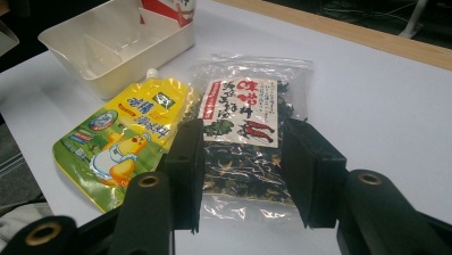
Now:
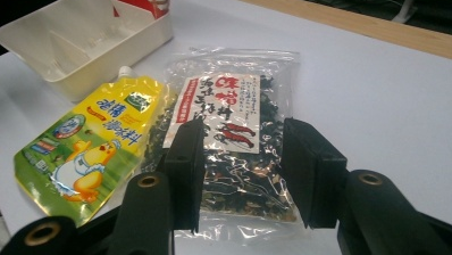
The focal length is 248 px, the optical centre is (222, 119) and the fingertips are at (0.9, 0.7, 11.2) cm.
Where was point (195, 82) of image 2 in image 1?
[218, 84]
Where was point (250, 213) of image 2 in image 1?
[270, 199]
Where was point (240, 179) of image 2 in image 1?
[261, 169]
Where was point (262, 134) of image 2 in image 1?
[280, 131]
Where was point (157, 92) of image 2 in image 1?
[181, 93]
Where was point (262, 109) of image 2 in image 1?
[280, 110]
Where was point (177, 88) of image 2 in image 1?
[202, 89]
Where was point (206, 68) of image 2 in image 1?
[227, 73]
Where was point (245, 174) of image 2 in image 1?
[266, 165]
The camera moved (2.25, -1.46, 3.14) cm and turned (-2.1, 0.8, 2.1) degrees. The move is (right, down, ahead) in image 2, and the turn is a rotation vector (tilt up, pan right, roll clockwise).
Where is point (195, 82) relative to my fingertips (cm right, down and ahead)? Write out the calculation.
Match in image 1: (218, 84)
Lens distortion: small
Without the rotation = (218, 84) rotated by (2.1, -0.8, -2.1) degrees = (213, 75)
Shift in x = 213 - 195 = 18 px
Pixels from centre = 213 - 222 = -9 px
Depth = (focal length * move right - pixels from centre * move ahead) / shift = (248 * 2.25 - (-9) * 3.14) / 18 = (558 - (-28.26)) / 18 = 586.26 / 18 = 32.6 cm
Right of the camera = (x - centre x) * depth / focal length = (195 - 222) * 32.6 / 248 = -3.5 cm
Down from the camera = (y - centre y) * depth / focal length = (82 - 119) * 32.6 / 248 = -4.9 cm
From the fingertips = (right, down, depth) - fingertips = (-3.5, -4.9, 32.6) - (0.9, 0.7, 11.2) = (-4.4, -5.6, 21.4) cm
Between the fingers? no
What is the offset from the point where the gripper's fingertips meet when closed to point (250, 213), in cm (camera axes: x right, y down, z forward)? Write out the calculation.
Match in image 1: (270, 199)
Lens distortion: small
Without the rotation = (270, 199) rotated by (2.1, -0.8, -2.1) degrees = (269, 187)
Shift in y = 187 - 213 = -26 px
Pixels from centre = 187 - 119 = 68 px
Depth = (focal length * move down - pixels from centre * move ahead) / shift = (248 * (-1.46) - 68 * 3.14) / (-26) = (-362.08 - 213.52) / (-26) = -575.6 / (-26) = 22.1 cm
Right of the camera = (x - centre x) * depth / focal length = (250 - 222) * 22.1 / 248 = 2.5 cm
Down from the camera = (y - centre y) * depth / focal length = (213 - 119) * 22.1 / 248 = 8.4 cm
From the fingertips = (right, down, depth) - fingertips = (2.5, 8.4, 22.1) - (0.9, 0.7, 11.2) = (1.6, 7.7, 10.9) cm
Between the fingers? no
